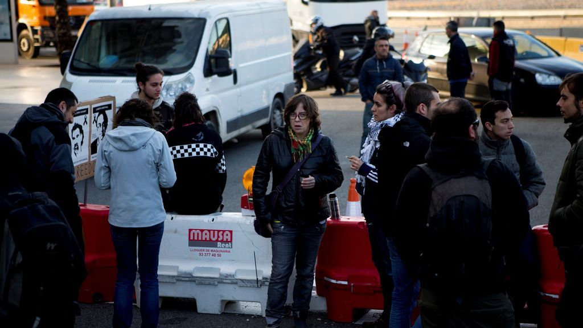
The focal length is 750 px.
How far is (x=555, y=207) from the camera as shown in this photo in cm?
416

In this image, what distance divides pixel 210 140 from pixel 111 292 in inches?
57.4

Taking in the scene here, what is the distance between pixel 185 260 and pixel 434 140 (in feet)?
9.13

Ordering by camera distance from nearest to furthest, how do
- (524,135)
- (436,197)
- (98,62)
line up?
(436,197) < (98,62) < (524,135)

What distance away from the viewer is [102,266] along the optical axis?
19.1 ft

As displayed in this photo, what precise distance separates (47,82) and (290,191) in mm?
16313

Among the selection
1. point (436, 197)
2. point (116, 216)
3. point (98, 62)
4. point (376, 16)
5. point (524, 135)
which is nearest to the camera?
point (436, 197)

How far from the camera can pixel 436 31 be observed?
16781mm

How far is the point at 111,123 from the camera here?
6.83 metres

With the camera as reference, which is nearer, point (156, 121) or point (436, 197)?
point (436, 197)

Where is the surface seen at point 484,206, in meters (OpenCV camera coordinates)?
(0.87, 0.20, 3.39)

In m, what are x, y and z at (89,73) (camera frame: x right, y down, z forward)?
(-2.81, -1.26, 10.40)

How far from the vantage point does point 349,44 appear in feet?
72.2

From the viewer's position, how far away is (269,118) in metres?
12.4

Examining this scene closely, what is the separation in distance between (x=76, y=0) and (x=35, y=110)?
78.4 ft

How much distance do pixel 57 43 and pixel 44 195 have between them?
23039 mm

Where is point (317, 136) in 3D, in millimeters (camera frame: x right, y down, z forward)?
(180, -188, 5094)

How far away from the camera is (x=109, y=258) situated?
5.82 m

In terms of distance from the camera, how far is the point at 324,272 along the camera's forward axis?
5.50m

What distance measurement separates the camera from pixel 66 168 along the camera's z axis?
468cm

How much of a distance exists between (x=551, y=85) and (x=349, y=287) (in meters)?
10.2

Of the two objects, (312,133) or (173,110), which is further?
(173,110)
